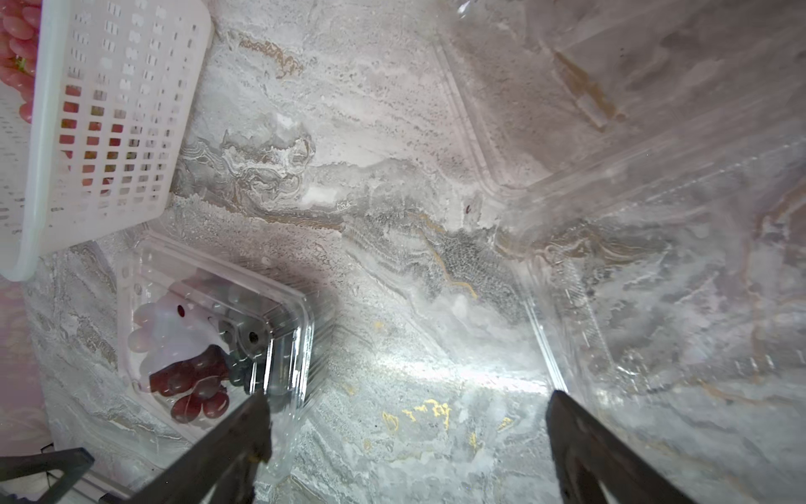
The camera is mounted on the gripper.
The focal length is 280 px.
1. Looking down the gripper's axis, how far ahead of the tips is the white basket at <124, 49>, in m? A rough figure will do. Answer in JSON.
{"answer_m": 0.16}
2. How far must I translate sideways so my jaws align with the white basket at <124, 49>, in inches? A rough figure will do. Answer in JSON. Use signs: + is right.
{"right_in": -7}
